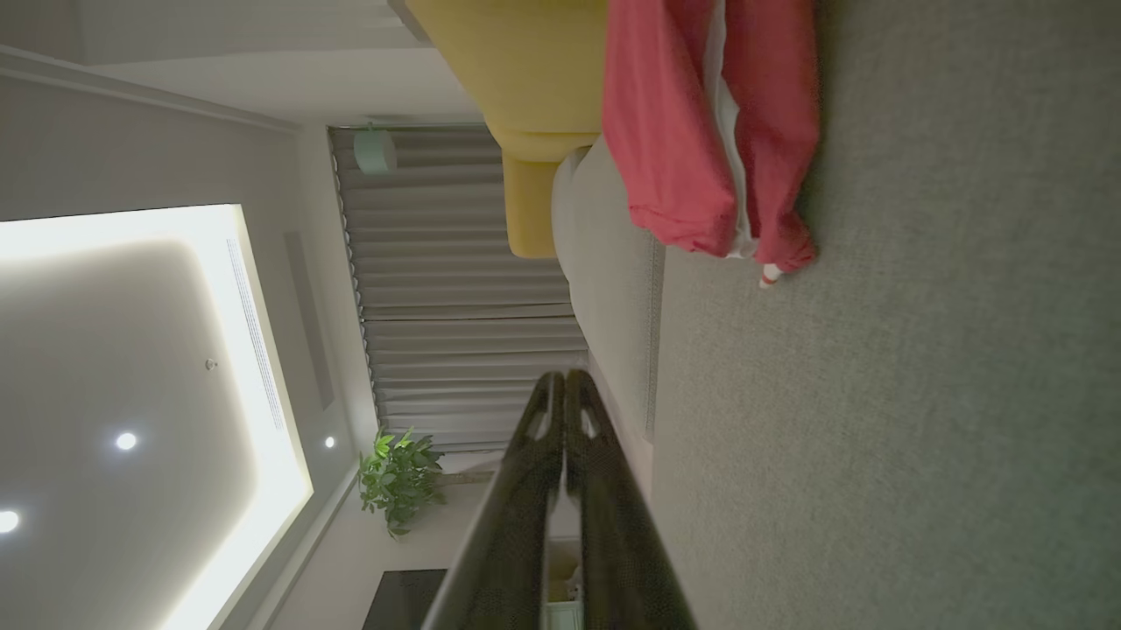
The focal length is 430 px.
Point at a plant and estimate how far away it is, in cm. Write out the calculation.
Location: (398, 471)
Edges: (400, 439), (404, 534)
Apparent size = sqrt((404 - 400)^2 + (534 - 439)^2) = 95 px
Actual size ≈ 74.4 cm
Distance = focal length * actual size / apparent size = 430 * 74.4 / 95 = 336.8 cm
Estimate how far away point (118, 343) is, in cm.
203.6
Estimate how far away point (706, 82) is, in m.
0.17
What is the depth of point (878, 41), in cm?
13.3
